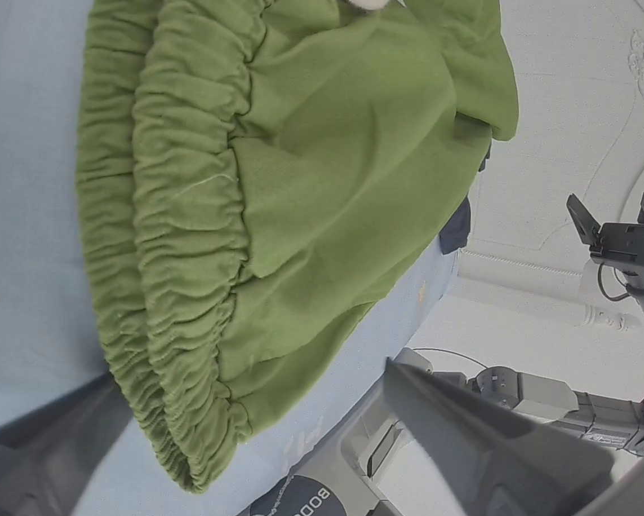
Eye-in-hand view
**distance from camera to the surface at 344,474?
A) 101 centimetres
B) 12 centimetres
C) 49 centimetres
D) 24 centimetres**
D

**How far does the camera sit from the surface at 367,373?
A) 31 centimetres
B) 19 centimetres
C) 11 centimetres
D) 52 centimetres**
A

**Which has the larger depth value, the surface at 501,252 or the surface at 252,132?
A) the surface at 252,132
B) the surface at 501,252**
B

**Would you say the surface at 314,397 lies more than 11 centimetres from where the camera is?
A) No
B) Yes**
B

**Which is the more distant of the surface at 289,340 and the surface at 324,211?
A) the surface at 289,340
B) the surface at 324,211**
A

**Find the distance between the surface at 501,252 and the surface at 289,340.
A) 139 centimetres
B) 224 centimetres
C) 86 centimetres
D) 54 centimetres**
C

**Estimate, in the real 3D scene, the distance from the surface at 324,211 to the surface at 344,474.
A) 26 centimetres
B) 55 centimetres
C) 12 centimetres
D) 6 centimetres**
A

